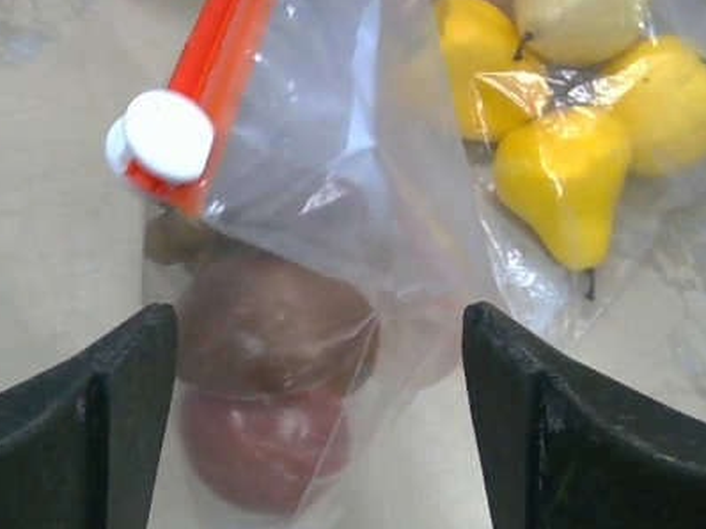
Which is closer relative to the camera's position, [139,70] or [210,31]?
[210,31]

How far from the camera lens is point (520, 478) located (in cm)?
11.0

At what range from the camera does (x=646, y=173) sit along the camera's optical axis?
422 millimetres

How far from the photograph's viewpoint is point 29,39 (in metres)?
0.419

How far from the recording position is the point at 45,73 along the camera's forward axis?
1.347 feet

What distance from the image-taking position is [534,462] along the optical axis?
10.3cm

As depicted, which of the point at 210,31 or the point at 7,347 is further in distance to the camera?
the point at 7,347

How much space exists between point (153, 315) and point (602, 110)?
315 mm

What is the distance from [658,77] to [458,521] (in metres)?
0.263

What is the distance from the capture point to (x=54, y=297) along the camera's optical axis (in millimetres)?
353

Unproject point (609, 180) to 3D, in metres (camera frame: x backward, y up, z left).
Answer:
(-0.375, 0.045, -0.136)

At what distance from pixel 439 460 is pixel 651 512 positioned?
0.966 ft

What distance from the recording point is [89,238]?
370mm

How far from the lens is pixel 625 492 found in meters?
0.073

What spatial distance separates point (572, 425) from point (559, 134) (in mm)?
308

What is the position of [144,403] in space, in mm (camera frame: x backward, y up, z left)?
(-123, -25, 37)

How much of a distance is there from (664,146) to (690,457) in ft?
1.204

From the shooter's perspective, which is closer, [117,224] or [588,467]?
[588,467]

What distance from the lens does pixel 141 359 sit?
0.394 ft

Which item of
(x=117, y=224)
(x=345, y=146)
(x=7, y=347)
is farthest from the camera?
(x=117, y=224)

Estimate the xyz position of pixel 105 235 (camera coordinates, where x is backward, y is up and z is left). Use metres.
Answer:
(-0.373, 0.016, 0.135)

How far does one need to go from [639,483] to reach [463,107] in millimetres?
340

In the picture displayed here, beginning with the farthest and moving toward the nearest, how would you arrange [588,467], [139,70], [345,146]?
[139,70]
[345,146]
[588,467]
